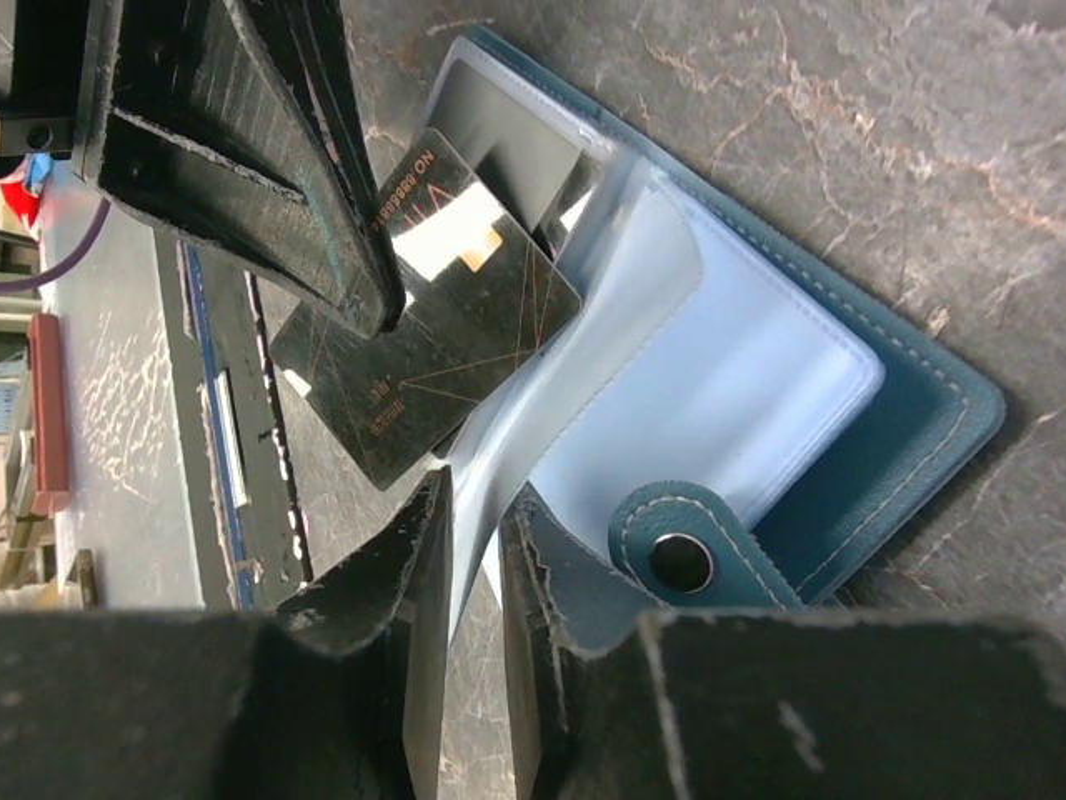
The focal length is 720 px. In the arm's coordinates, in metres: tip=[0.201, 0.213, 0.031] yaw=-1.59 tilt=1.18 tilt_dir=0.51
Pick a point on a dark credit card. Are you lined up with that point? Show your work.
Dark credit card: at (393, 387)
Where the gripper would land if lowered vertically: (569, 477)
Gap right in the image ≈ -0.042 m
Gap up in the image ≈ 0.022 m
Image right, in the arm's axes = (cos(yaw), sin(yaw)) = (cos(-1.59), sin(-1.59)) = (-0.019, -1.000)
Image up, in the arm's axes = (-sin(yaw), cos(yaw)) = (1.000, -0.019)
Move = gap right × image right + gap up × image up = -0.042 × (-0.019, -1.000) + 0.022 × (1.000, -0.019) = (0.023, 0.042) m
Target = tip + move = (0.201, 0.213) + (0.023, 0.042) = (0.224, 0.255) m
Distance to move = √(0.023² + 0.042²) = 0.048 m
Lined up (within 0.02 m)? 0.048 ≥ 0.02, so no
